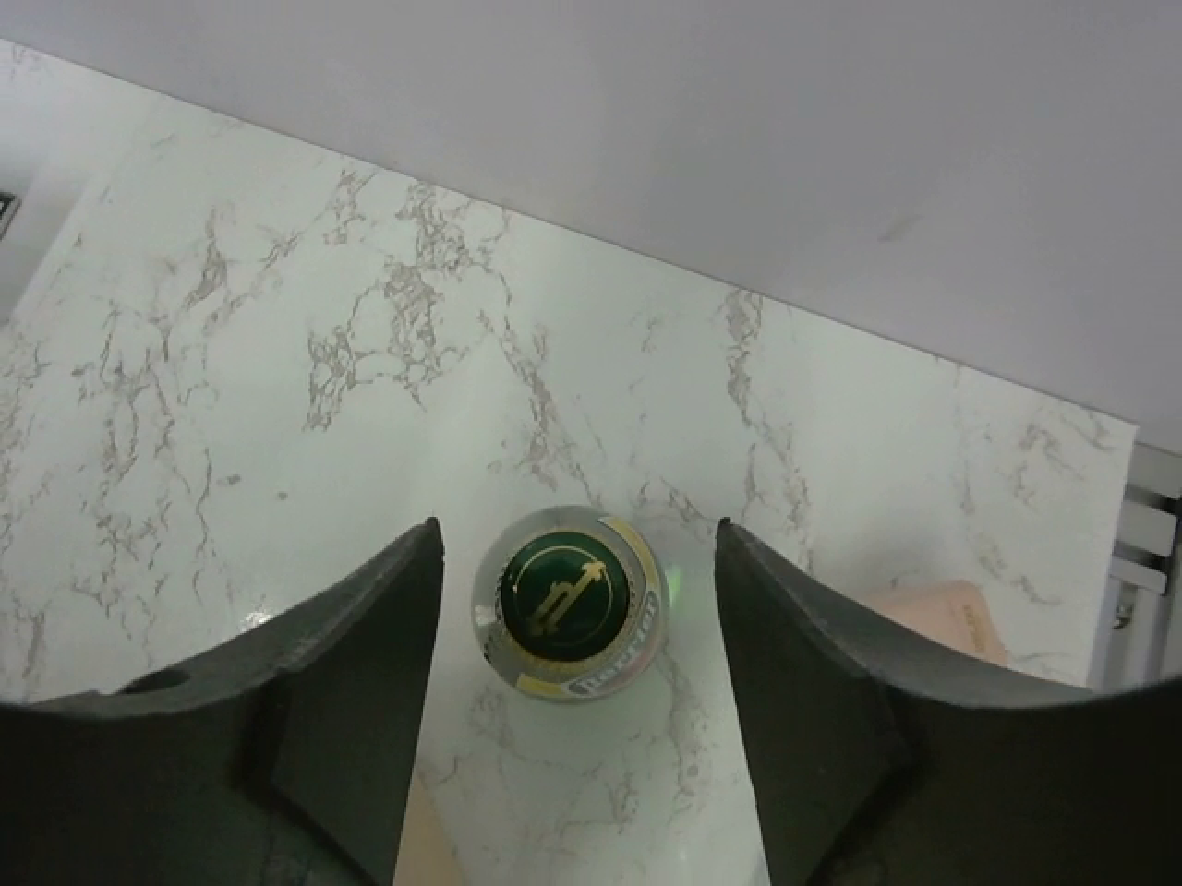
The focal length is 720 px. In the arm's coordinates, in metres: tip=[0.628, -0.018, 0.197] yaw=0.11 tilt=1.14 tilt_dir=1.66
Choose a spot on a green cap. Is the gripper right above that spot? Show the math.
Green cap: pixel (564, 591)
Spot straight below the gripper: (578, 545)
Offset right in the image ≈ -0.003 m
Offset up in the image ≈ -0.010 m
Image right, in the arm's axes = (cos(yaw), sin(yaw)) = (cos(0.11), sin(0.11)) = (0.994, 0.110)
Image up, in the arm's axes = (-sin(yaw), cos(yaw)) = (-0.110, 0.994)
Move = offset right * image right + offset up * image up = -0.003 * (0.994, 0.110) + (-0.010) * (-0.110, 0.994) = (-0.002, -0.010) m
New position = tip + move = (0.628, -0.018) + (-0.002, -0.010) = (0.626, -0.028) m
Length of the move = sqrt((-0.002)^2 + (-0.010)^2) = 0.010 m
Lined up (within 0.02 m)? 0.010 < 0.02, so yes
